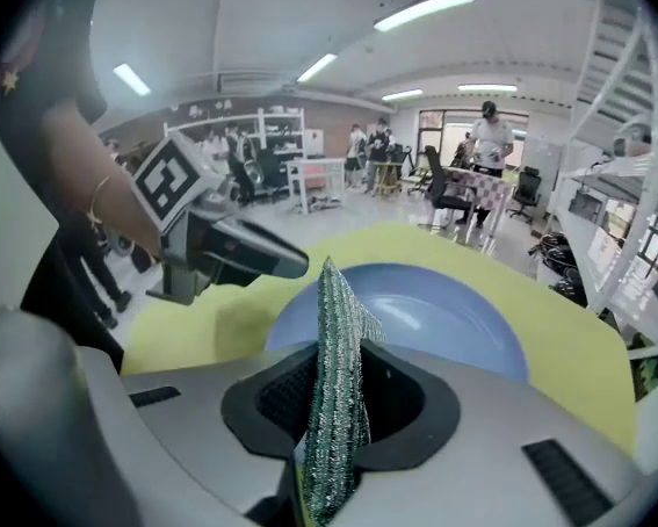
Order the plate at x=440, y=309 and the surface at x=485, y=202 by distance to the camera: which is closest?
The plate at x=440, y=309.
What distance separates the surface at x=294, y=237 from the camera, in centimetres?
226.9 cm.
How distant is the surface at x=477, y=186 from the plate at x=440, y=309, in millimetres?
2087 mm.
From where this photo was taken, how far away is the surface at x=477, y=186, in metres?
1.417 m.
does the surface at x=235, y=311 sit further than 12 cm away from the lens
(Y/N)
Y.
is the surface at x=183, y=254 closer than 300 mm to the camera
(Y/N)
Y.
